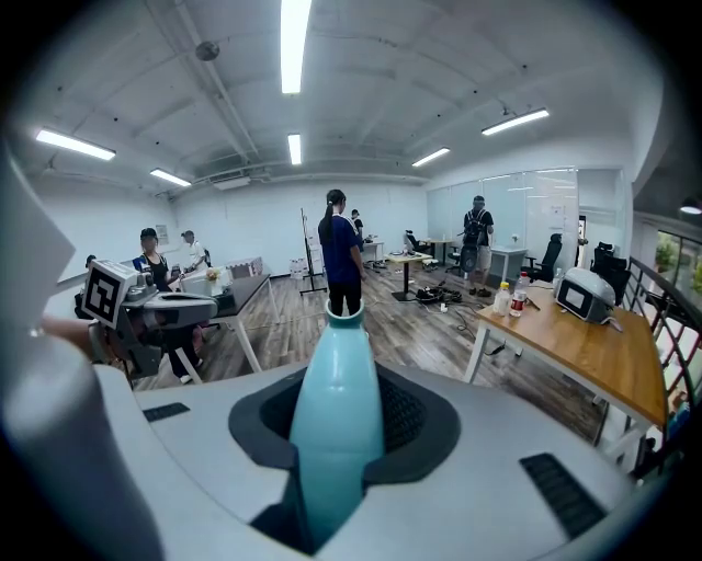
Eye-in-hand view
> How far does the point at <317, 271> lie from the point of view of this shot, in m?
4.896 m.
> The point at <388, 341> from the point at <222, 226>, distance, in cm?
538.4 cm.
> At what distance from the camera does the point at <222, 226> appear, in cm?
413.2 cm.
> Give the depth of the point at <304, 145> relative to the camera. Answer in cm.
367.9 cm.
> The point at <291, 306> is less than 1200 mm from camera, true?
No.
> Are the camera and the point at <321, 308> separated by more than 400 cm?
No.
